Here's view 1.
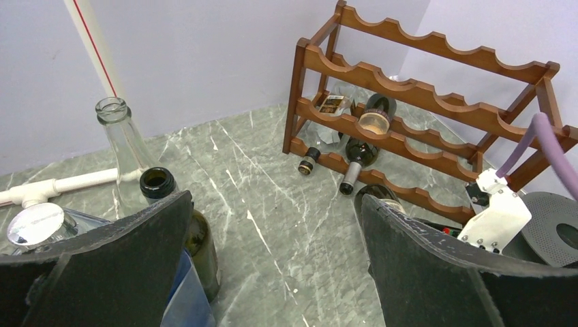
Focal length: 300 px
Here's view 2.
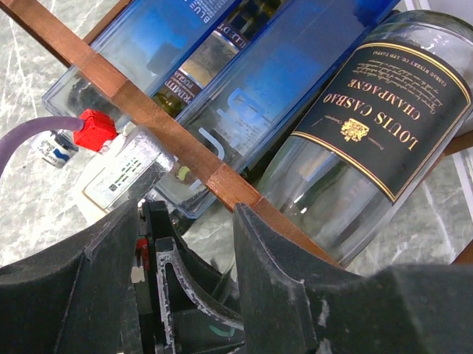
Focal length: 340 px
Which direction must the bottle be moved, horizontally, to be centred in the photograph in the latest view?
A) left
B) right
A)
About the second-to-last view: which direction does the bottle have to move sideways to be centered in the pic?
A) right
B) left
A)
